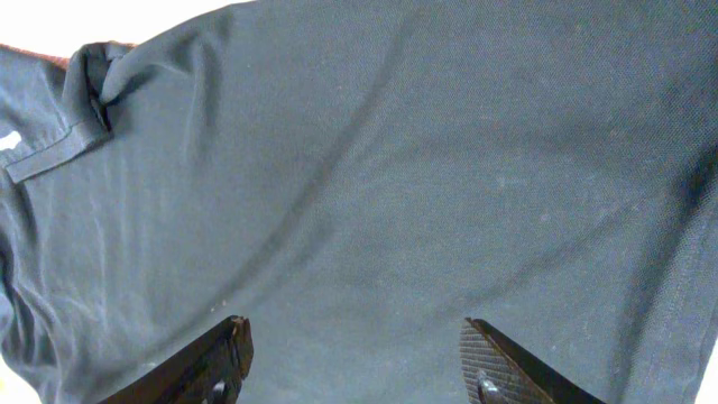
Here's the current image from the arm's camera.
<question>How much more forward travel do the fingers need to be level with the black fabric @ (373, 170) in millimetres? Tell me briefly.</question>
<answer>Approximately 122 millimeters.</answer>
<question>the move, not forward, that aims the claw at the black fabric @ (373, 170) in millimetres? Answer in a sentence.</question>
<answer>Move 9 millimeters to the right and 2 millimeters up.</answer>
